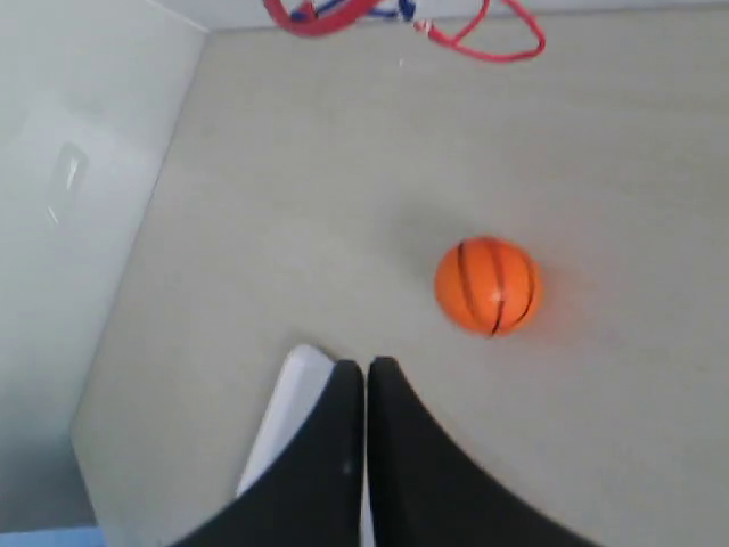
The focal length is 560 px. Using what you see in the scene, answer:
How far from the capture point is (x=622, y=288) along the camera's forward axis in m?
0.301

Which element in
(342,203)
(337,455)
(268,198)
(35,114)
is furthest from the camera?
(35,114)

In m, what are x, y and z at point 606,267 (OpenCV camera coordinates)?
(0.134, 0.010, 0.311)

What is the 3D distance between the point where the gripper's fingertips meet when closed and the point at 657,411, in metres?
0.213

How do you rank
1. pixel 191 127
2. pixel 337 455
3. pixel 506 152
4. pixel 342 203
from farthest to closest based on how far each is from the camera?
pixel 191 127
pixel 342 203
pixel 506 152
pixel 337 455

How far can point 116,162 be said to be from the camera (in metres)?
0.858

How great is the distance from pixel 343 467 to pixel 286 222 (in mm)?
519

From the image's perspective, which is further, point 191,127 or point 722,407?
point 191,127

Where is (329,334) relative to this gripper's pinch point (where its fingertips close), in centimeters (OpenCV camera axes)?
(-2.8, 4.1, 36.1)

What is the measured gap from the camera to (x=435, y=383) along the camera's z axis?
0.379 m

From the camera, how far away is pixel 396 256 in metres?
0.442

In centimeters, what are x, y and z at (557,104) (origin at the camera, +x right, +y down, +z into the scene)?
(12.6, -9.4, 36.5)

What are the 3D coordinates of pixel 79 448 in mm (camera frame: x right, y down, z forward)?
(-441, 309, 882)

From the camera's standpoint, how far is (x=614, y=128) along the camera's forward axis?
0.330m

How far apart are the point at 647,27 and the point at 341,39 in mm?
341

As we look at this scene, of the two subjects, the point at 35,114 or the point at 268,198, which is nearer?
the point at 268,198

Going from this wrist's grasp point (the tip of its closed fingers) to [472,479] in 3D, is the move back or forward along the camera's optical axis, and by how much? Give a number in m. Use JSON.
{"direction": "back", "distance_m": 0.045}

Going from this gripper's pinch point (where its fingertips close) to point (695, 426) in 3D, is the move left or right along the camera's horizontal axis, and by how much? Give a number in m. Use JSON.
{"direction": "right", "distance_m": 0.152}

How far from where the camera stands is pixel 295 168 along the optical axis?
602 mm

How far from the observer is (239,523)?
0.198 ft

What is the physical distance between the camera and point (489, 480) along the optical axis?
7.6 centimetres

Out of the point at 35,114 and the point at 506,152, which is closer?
the point at 506,152

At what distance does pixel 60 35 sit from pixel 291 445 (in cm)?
85.3

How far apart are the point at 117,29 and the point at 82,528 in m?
0.839

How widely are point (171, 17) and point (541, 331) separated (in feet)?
2.508

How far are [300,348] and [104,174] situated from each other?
1.720 feet

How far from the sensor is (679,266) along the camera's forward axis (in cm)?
28.2
